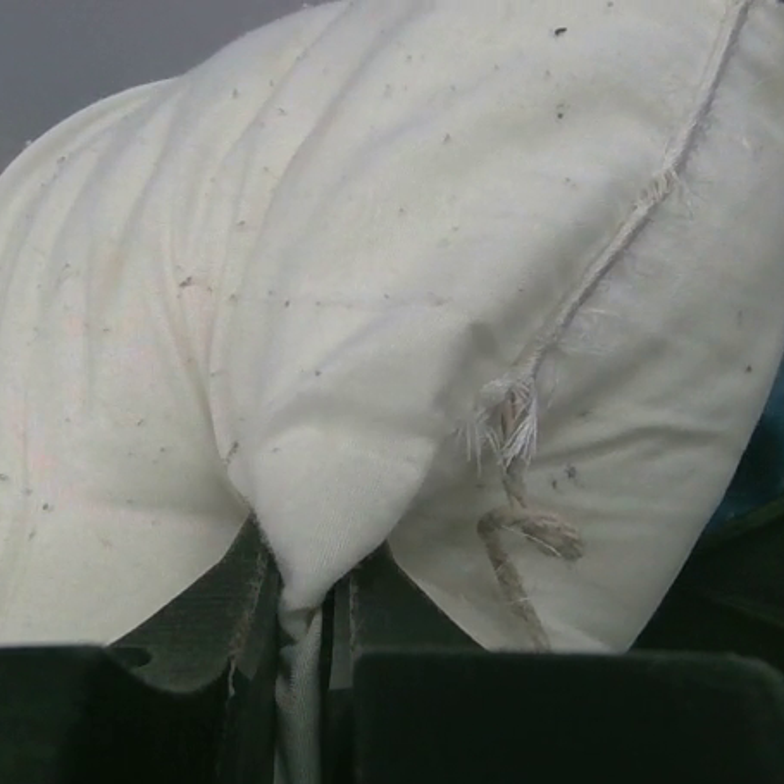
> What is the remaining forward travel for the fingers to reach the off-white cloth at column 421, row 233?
approximately 2.8 cm
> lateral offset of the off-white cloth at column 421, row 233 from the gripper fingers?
1.9 cm to the right
